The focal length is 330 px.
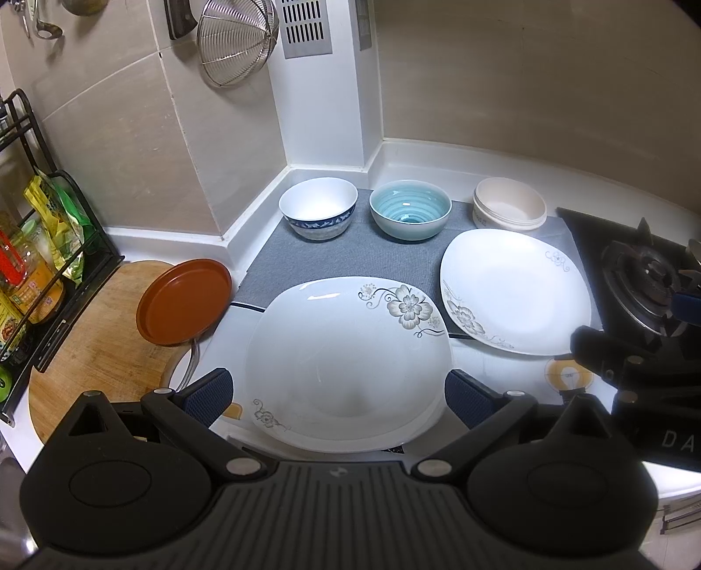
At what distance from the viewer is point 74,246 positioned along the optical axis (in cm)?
43.8

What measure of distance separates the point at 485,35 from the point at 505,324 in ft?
1.636

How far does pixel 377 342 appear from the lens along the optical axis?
0.359 meters

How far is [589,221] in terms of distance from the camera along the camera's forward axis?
0.477 m

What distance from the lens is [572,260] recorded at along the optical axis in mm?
392

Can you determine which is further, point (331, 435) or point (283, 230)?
point (283, 230)

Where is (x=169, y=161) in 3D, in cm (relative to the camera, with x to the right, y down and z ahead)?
(-22.6, -17.1, 35.7)

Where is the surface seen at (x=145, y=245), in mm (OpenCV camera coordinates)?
(-349, -83, 498)

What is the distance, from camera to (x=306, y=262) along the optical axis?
1.515ft

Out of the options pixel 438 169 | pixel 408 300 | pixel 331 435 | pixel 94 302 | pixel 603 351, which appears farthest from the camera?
pixel 438 169

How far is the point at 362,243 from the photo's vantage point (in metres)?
0.477

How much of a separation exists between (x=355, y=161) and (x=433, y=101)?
0.683ft

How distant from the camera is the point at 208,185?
38.7cm

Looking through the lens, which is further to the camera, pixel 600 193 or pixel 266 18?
pixel 600 193

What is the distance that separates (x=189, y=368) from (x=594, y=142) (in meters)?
0.805

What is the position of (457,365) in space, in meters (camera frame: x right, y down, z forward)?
(0.123, 0.078, 0.330)

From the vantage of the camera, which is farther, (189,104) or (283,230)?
(283,230)

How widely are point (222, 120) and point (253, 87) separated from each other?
0.304ft

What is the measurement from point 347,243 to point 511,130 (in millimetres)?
411

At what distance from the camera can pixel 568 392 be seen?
0.283 meters

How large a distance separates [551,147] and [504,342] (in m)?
0.463

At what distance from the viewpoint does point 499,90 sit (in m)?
0.471

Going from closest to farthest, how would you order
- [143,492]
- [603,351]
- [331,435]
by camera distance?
[143,492]
[603,351]
[331,435]
